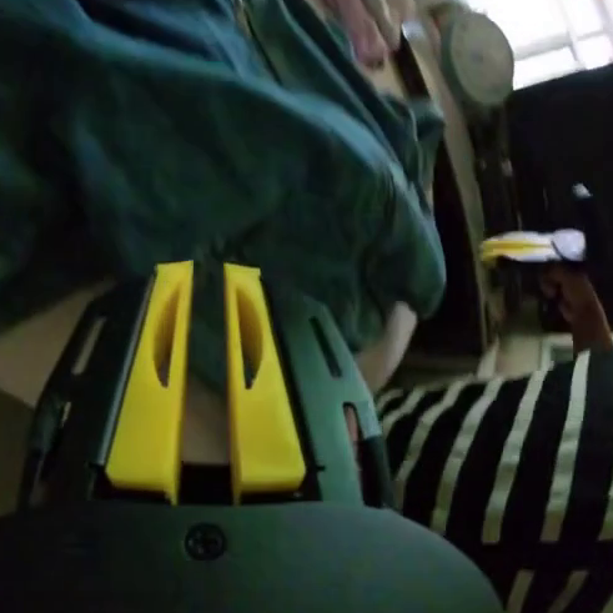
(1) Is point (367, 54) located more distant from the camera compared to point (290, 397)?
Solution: Yes.
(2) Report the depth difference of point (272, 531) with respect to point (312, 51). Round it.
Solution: I'd say -12 inches.
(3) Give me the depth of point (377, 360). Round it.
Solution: 22 inches.
